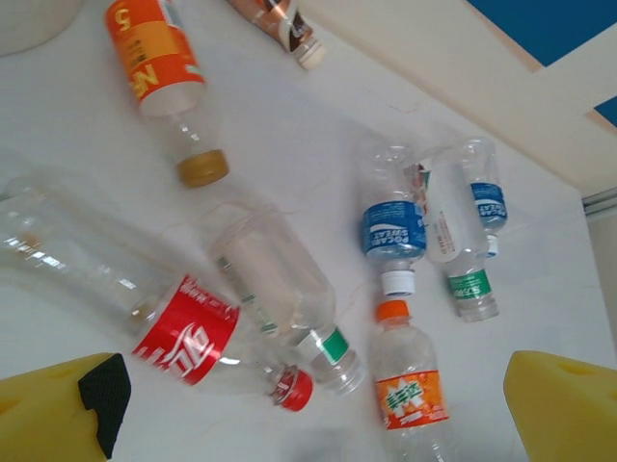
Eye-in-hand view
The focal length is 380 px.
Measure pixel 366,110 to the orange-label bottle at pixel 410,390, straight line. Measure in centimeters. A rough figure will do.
Around 34 centimetres
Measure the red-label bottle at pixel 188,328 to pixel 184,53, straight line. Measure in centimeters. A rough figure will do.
Around 21 centimetres
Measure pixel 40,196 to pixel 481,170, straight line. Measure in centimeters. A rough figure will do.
Around 47 centimetres
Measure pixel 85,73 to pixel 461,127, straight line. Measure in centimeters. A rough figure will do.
Around 52 centimetres
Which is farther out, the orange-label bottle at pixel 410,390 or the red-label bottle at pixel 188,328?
The orange-label bottle
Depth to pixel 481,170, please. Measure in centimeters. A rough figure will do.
Around 49 centimetres
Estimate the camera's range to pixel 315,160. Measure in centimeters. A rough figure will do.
Around 42 centimetres
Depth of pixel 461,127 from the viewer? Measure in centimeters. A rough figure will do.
Around 60 centimetres
